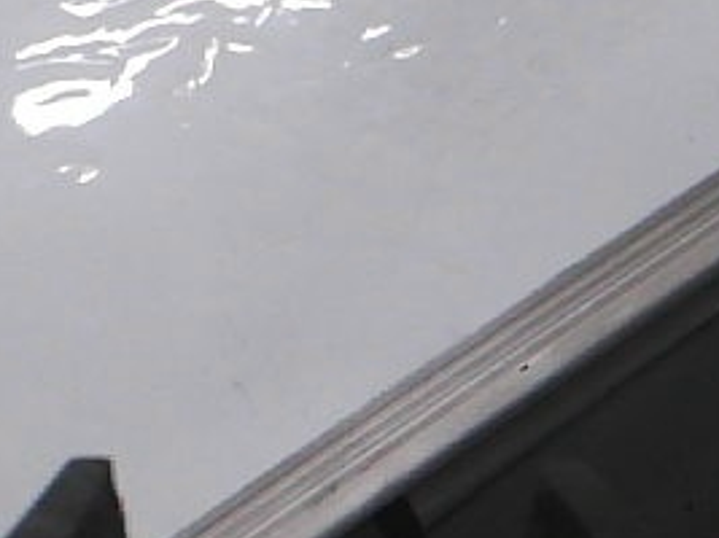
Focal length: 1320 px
Q: How far off is pixel (138, 229) from whoever took this picture? Round it. Answer in a sentence.
A: From where the picture was taken, pixel (138, 229) is about 0.27 meters away.
Q: Measure pixel (230, 36) to pixel (100, 12), straight line. Round it. Answer in a sentence.
A: Taking depth into account, pixel (230, 36) and pixel (100, 12) are 0.03 meters apart.
Q: Estimate the camera's range to pixel (170, 270). Round it. Tell me briefly.
A: The camera sees pixel (170, 270) at a depth of 0.27 meters.
Q: How far back from the lens is pixel (335, 445)? Round it. Tell me briefly.
A: The depth of pixel (335, 445) is 0.29 meters.
Q: In three-dimensional space, how far apart are pixel (138, 229) and pixel (98, 68)? Round it. Tell me briefly.
A: Straight-line distance, pixel (138, 229) to pixel (98, 68): 0.03 meters.
Q: What distance is pixel (98, 68) from the camera at? Round it. Answer in a sentence.
A: The distance from the camera to pixel (98, 68) comes out to 0.26 meters.
Q: Tell me the distance between the camera and pixel (230, 36). Round it. Tell me briefly.
A: Along the camera's viewing axis, pixel (230, 36) is 0.27 meters out.
Q: how far away is pixel (100, 12) from the camera in this shot
Round it. Answer in a sentence.
A: From where the picture was taken, pixel (100, 12) is about 0.26 meters away.
